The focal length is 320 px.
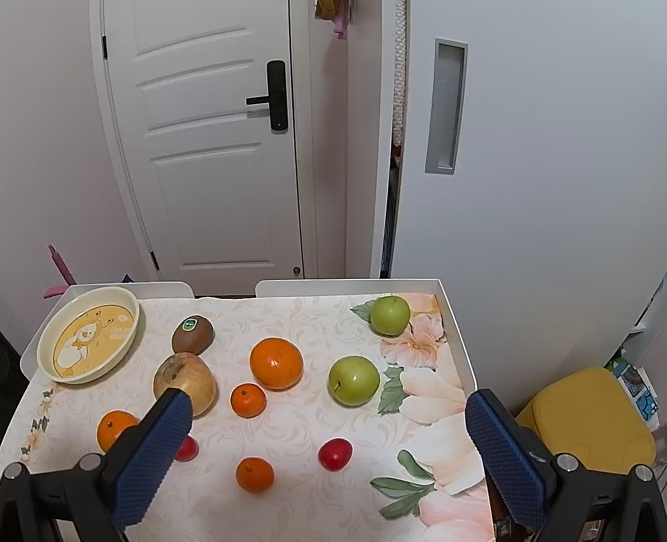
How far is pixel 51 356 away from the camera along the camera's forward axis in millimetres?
345

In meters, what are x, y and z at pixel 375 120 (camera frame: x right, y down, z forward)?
(0.061, -0.217, 0.427)

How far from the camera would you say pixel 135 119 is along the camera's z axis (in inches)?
39.98

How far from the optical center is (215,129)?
3.573 feet

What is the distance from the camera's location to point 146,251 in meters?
1.381

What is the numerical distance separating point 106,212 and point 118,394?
1.095m

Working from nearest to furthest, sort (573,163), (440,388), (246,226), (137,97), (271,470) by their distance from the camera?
(271,470) < (440,388) < (573,163) < (137,97) < (246,226)

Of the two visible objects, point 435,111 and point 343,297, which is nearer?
point 435,111

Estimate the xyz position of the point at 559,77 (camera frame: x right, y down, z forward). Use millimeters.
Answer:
(334, -299, 327)

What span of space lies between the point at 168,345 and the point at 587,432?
36.11 inches

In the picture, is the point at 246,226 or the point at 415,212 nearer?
the point at 415,212

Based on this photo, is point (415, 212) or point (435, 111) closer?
point (435, 111)

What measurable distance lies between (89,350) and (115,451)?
441 mm

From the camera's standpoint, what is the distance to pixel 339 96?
103.4cm

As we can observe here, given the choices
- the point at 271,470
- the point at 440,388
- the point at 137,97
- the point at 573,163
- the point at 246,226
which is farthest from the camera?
the point at 246,226

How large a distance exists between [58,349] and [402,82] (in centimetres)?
63.7

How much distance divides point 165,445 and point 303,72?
117.3cm

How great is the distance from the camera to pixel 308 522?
224mm

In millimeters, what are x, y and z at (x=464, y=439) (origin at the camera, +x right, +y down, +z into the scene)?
(139, 173, 285)

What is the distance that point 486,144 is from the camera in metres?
0.405

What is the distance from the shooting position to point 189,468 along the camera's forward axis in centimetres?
26.0

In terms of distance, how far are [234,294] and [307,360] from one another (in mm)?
1286

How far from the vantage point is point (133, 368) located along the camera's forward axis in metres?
0.360
